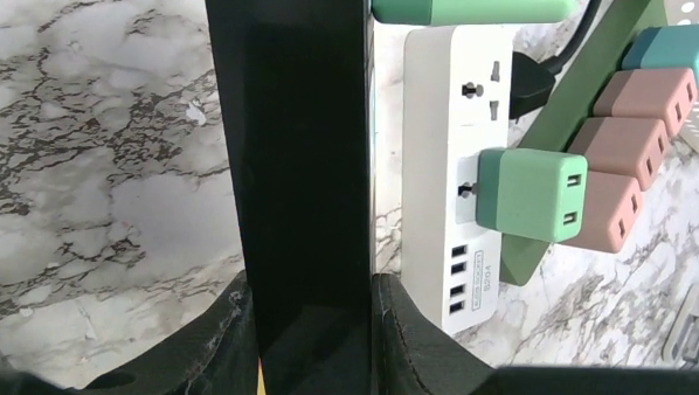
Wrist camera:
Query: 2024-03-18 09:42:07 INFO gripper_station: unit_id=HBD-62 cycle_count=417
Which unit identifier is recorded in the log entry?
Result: HBD-62
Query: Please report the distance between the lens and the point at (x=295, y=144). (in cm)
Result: About 10.6 centimetres
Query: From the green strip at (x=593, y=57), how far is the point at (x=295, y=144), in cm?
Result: About 32.1 centimetres
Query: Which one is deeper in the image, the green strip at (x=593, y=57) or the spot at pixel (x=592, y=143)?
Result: The green strip at (x=593, y=57)
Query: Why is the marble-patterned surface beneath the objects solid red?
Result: The surface is not solid red; it is white and grey with dark veining.
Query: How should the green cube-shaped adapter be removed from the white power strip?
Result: Pull it straight out, gripping its body
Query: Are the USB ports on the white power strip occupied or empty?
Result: Empty
